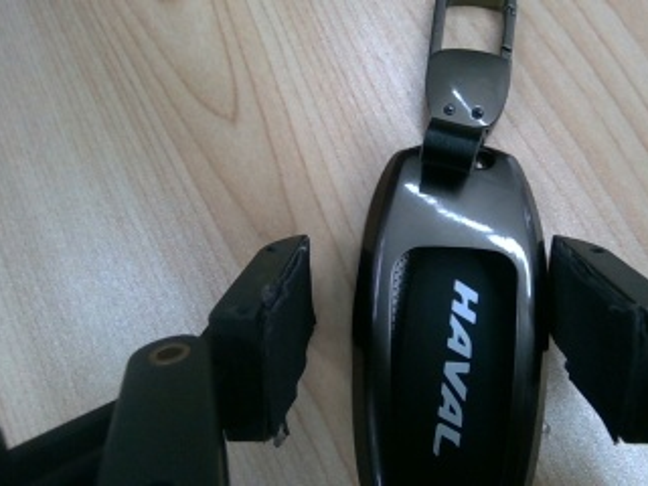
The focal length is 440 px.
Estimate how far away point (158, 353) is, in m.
0.064
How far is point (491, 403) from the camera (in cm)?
8.3
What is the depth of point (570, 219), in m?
0.111
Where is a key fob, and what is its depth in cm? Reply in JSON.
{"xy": [450, 329], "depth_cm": 8.2}
